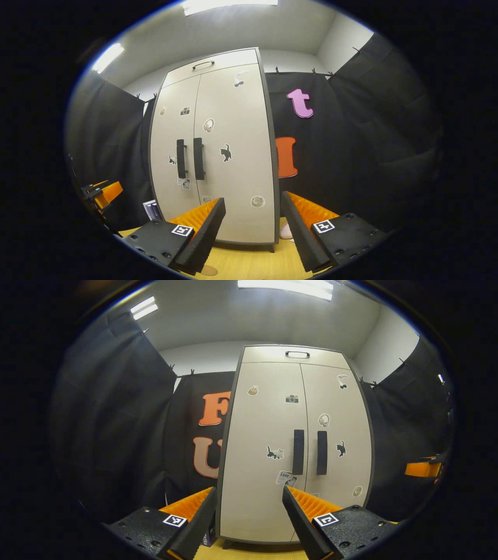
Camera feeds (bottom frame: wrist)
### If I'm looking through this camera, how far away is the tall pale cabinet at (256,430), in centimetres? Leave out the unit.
42.4

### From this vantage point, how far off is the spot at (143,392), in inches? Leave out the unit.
26.0

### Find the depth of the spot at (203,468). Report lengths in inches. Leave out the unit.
34.5

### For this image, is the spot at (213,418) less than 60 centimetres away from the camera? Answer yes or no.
No.

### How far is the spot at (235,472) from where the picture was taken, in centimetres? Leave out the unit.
37.8

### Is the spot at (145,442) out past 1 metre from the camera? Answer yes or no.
No.

